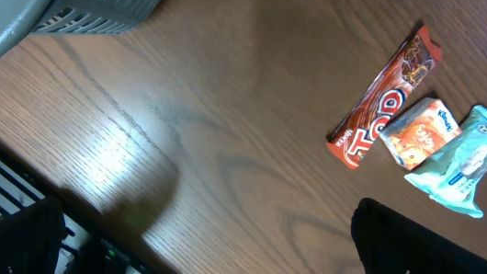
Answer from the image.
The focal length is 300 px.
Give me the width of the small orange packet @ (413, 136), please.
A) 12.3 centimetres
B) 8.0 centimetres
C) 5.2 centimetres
C) 5.2 centimetres
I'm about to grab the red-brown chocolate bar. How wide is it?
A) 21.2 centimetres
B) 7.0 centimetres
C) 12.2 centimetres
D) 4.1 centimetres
D) 4.1 centimetres
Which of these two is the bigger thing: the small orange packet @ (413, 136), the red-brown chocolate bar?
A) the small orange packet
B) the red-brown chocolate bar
B) the red-brown chocolate bar
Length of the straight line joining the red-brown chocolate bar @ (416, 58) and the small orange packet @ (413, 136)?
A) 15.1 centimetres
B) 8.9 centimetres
B) 8.9 centimetres
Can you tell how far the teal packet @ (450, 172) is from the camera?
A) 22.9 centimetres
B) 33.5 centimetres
B) 33.5 centimetres
